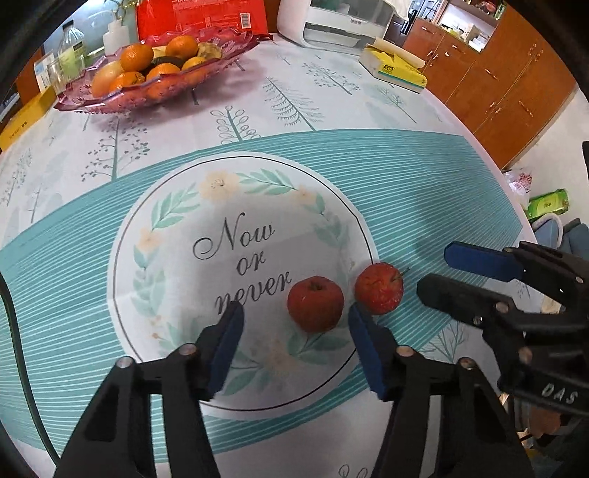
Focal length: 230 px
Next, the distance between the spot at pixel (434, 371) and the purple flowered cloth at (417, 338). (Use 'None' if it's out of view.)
None
the spot at pixel (235, 91) or the spot at pixel (300, 224) nearer to camera
the spot at pixel (300, 224)
Find the table. Give the pixel, then the depth in centimetres. (Use 'None' if it's out of view.)
(404, 177), 22.0 cm
Depth to the spot at pixel (184, 229), please.
about 15.0 cm
